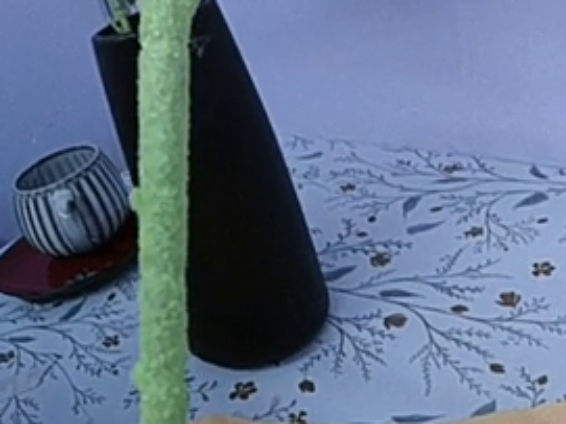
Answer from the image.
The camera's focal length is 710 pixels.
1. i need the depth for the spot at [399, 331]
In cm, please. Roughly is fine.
43 centimeters
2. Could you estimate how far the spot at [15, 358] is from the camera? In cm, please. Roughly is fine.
50 centimeters
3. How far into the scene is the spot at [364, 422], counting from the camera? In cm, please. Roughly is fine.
37 centimeters
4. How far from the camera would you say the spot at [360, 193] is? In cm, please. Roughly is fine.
61 centimeters
